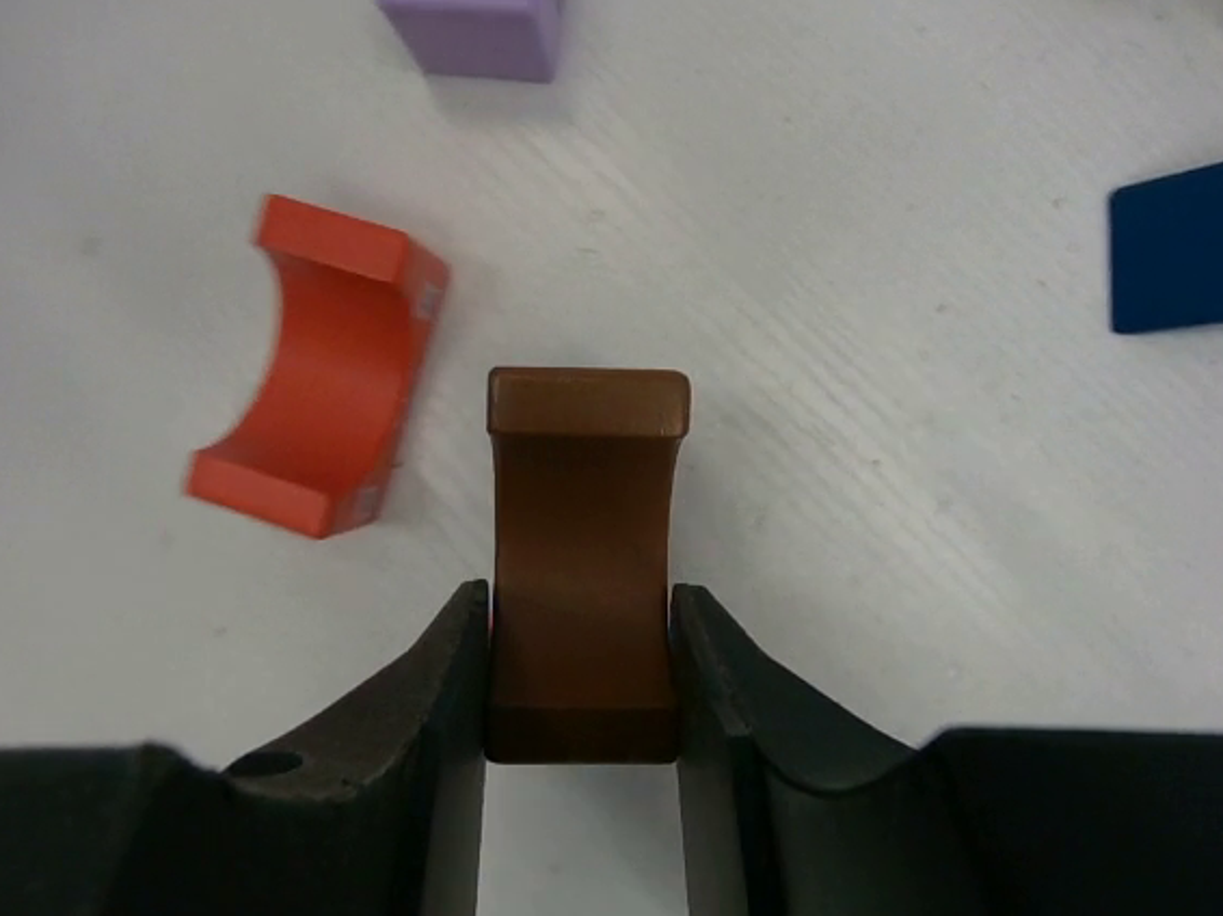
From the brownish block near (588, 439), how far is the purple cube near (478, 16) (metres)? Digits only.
0.086
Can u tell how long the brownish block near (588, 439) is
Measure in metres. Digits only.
0.060
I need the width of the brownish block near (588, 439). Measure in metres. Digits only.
0.028
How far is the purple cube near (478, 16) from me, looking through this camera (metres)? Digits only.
0.155
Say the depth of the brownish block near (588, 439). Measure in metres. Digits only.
0.130
